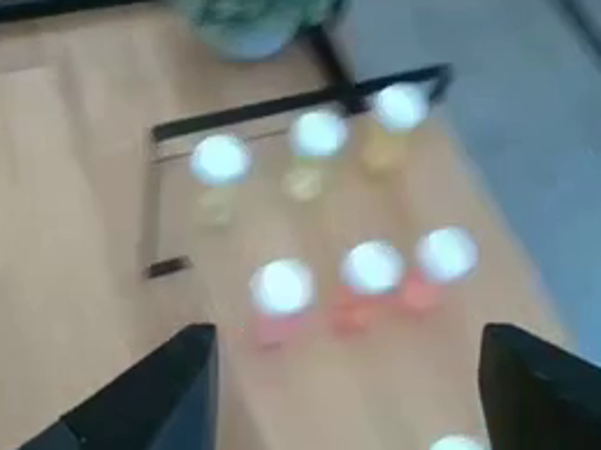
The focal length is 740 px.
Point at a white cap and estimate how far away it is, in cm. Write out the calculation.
Location: (221, 156)
Endpoints: (191, 160), (249, 160)
Span in pixels = 249 - 191 = 58 px
Actual span: about 3.1 cm
Distance from the camera = focal length * actual span / span in pixels = 740 * 3.1 / 58 = 39.6 cm
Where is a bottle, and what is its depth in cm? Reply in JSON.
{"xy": [319, 131], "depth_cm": 41.3}
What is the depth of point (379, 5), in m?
1.968
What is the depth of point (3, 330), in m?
0.541
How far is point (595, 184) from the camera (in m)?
1.768
